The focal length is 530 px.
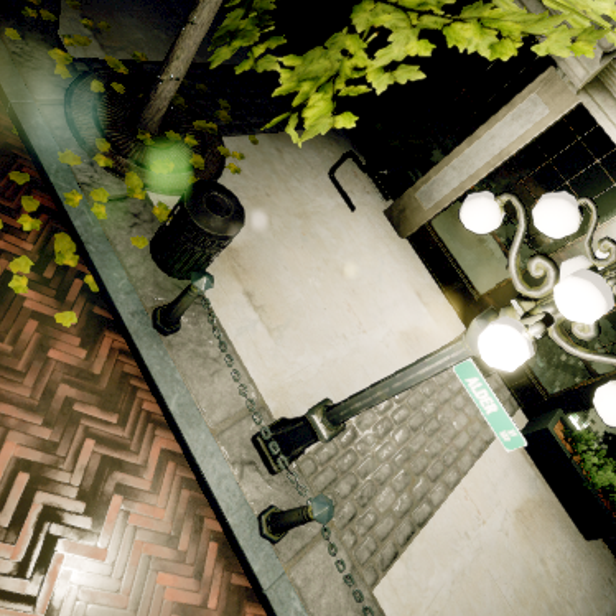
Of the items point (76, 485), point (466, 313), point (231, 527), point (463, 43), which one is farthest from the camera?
point (466, 313)

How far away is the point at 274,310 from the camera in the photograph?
5776 millimetres

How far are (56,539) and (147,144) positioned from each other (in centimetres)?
389

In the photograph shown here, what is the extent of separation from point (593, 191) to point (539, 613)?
185 inches

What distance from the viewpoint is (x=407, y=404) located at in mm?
6311

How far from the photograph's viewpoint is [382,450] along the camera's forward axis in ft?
19.0

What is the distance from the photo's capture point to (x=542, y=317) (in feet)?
8.03

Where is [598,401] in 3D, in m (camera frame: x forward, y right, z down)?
(2.88, 1.55, 0.48)

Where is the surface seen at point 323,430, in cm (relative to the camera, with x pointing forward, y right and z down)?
(436, 13, 96)

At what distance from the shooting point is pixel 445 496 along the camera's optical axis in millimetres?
6009

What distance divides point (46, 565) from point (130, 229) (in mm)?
2859

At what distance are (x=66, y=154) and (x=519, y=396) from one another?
6496 mm

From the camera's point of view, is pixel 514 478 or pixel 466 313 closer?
pixel 514 478

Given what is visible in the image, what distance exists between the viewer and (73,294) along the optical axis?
4.72 m

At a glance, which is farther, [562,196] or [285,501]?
[285,501]

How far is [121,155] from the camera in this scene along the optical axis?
5.48 metres

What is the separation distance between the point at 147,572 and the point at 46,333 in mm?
2017

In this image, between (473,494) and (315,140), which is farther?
(315,140)

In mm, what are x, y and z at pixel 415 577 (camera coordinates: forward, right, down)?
(5332, 1026, 2517)

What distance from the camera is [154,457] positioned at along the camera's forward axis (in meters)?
4.53

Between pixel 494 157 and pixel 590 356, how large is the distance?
14.1ft

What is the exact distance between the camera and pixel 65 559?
3901 mm

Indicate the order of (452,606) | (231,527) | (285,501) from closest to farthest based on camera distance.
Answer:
(231,527) → (285,501) → (452,606)
